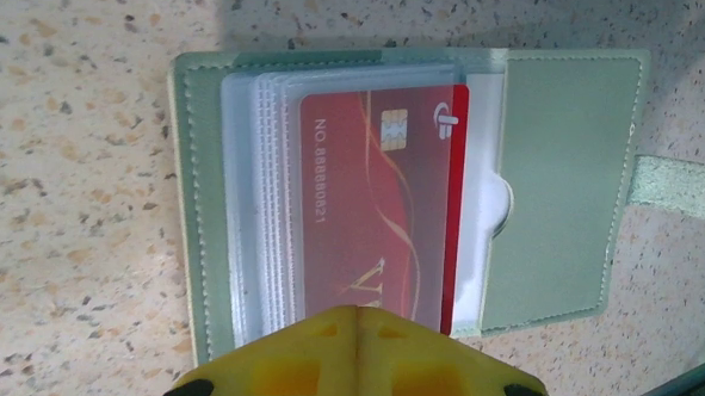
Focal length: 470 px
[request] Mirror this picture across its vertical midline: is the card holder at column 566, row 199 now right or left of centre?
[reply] left
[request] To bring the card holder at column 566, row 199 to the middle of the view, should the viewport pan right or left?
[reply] right
